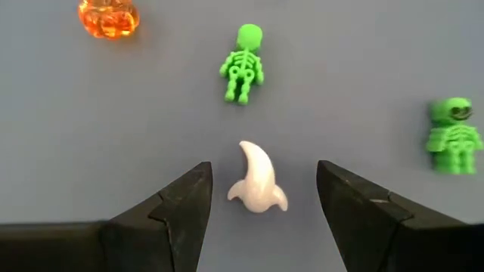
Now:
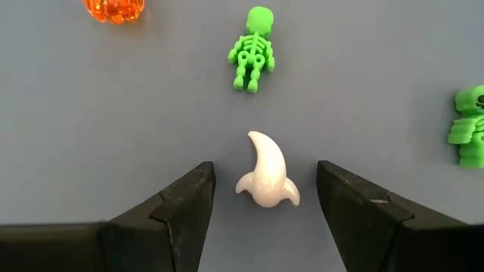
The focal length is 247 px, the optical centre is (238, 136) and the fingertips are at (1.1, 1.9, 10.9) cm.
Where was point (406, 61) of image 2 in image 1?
[387, 76]
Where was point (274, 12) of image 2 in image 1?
[263, 29]
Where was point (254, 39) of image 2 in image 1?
[244, 55]
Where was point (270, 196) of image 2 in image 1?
[260, 202]
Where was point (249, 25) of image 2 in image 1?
[239, 41]
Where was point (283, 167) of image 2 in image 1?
[272, 175]
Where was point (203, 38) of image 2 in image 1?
[197, 52]
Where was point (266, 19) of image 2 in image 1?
[255, 36]
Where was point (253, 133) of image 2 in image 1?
[244, 143]
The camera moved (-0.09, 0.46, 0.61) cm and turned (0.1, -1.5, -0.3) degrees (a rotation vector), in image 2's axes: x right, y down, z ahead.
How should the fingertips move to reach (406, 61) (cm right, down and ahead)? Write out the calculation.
In image 1: (387, 76)
Lens distortion: small
Without the rotation = (387, 76) rotated by (-0.1, 1.5, 0.3) degrees = (396, 76)
Disparity in y = 76 − 61 = 15 px
Pixels from centre = 76 − 136 = -60 px
Depth = (focal length × move down − pixels from centre × move ahead) ÷ disparity = (247 × 0.46 − (-60) × 0.61) ÷ 15 = (113.62 − (-36.6)) ÷ 15 = 150.22 ÷ 15 = 10.0 cm
Right of the camera = (x − centre x) × depth ÷ focal length = (406 − 238) × 10.0 ÷ 247 = 6.8 cm
Down from the camera = (y − centre y) × depth ÷ focal length = (61 − 136) × 10.0 ÷ 247 = -3.0 cm
Offset = (right, down, depth) − fingertips = (6.8, -3.0, 10.0) − (1.1, 1.9, 10.9) = (5.7, -4.9, -0.9) cm
Between the fingers? no
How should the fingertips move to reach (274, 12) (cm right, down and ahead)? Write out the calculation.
In image 1: (263, 29)
Lens distortion: small
Without the rotation = (263, 29) rotated by (-0.1, 1.5, 0.3) degrees = (270, 29)
Disparity in y = 29 − 12 = 17 px
Pixels from centre = 29 − 136 = -107 px
Depth = (focal length × move down − pixels from centre × move ahead) ÷ disparity = (247 × 0.46 − (-107) × 0.61) ÷ 17 = (113.62 − (-65.27)) ÷ 17 = 178.89 ÷ 17 = 10.5 cm
Right of the camera = (x − centre x) × depth ÷ focal length = (274 − 238) × 10.5 ÷ 247 = 1.5 cm
Down from the camera = (y − centre y) × depth ÷ focal length = (12 − 136) × 10.5 ÷ 247 = -5.3 cm
Offset = (right, down, depth) − fingertips = (1.5, -5.3, 10.5) − (1.1, 1.9, 10.9) = (0.4, -7.2, -0.4) cm
Between the fingers? no
